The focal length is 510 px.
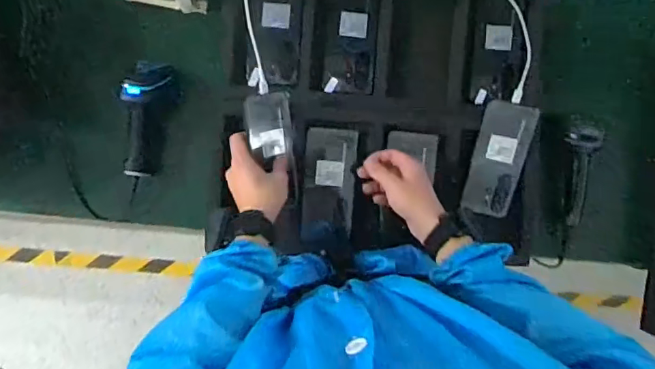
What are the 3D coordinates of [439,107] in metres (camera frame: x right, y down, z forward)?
(0.167, -0.115, 0.758)

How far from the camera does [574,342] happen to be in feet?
1.503

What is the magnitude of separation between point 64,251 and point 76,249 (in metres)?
0.038

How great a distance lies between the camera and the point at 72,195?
0.790m

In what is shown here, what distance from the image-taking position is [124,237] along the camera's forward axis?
1.486 m

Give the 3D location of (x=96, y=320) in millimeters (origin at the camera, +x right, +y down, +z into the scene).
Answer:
(-666, 393, 1464)

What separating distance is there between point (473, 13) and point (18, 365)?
4.991ft

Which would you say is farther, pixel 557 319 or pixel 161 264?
pixel 161 264

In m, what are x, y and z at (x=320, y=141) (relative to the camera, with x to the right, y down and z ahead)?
(-0.010, -0.064, 0.752)

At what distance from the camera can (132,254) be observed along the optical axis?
4.895 ft

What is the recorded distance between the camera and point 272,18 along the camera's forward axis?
76.6cm

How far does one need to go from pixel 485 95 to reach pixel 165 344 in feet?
1.879

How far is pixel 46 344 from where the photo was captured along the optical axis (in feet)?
4.800

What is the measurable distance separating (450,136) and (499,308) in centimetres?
31.5

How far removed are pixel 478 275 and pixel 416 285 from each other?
0.215 feet

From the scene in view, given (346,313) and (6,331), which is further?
(6,331)

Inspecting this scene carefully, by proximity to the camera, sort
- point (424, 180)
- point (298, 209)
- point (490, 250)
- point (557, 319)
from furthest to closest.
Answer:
point (298, 209) → point (424, 180) → point (490, 250) → point (557, 319)

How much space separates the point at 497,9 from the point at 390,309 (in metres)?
0.521

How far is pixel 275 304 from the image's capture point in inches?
25.09

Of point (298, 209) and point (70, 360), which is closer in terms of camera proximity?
point (298, 209)

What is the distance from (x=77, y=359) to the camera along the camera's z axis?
4.752 feet

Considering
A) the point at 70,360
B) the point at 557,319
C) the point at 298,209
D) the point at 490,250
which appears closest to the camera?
the point at 557,319

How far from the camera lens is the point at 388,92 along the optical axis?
77.8 centimetres
